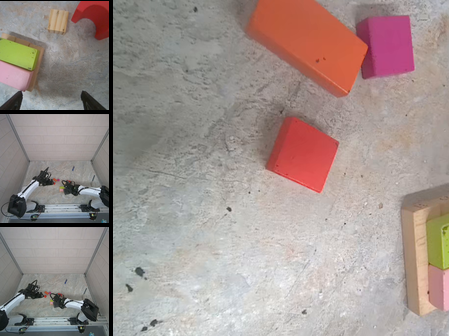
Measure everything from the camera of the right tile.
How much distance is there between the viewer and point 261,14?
17.0 centimetres

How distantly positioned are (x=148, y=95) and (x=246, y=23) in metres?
0.058

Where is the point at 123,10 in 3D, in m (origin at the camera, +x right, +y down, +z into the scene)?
(-0.065, -0.062, 0.168)

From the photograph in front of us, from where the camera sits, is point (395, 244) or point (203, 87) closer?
point (203, 87)

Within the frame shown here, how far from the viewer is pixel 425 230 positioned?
0.210 metres

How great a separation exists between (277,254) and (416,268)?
9.9 centimetres

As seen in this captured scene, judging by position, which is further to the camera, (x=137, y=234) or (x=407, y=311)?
(x=407, y=311)

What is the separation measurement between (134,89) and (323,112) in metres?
0.093

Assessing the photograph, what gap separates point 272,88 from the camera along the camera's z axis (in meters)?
0.189

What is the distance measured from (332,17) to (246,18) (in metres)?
0.044

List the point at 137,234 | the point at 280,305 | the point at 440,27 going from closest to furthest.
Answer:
1. the point at 137,234
2. the point at 280,305
3. the point at 440,27

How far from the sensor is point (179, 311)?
18.2cm

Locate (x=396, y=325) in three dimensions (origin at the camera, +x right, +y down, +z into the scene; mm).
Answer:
(87, 111, 227)

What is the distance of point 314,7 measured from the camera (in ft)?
0.580

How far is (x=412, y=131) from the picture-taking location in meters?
0.218

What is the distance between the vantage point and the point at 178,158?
0.583ft

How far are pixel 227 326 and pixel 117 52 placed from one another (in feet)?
0.454

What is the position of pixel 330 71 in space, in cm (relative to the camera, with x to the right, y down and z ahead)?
(2.8, -4.8, 18.1)

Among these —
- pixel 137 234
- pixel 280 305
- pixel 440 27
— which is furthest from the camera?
pixel 440 27

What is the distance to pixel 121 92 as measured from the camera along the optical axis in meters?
0.170

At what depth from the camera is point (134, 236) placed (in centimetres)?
17.4

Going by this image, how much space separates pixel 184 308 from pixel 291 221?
0.071 meters
